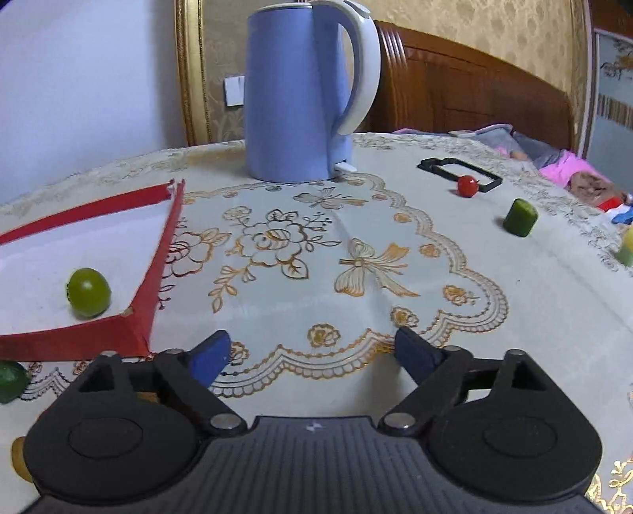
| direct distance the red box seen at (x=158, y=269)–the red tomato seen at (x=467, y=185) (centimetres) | 33.2 |
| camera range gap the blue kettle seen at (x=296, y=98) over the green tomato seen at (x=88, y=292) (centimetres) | 13.9 |
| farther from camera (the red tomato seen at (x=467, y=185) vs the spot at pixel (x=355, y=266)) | red tomato seen at (x=467, y=185) |
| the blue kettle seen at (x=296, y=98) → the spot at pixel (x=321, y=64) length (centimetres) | 5.0 |
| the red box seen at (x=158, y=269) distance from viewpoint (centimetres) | 17.8 |
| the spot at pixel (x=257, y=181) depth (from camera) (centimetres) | 36.2 |
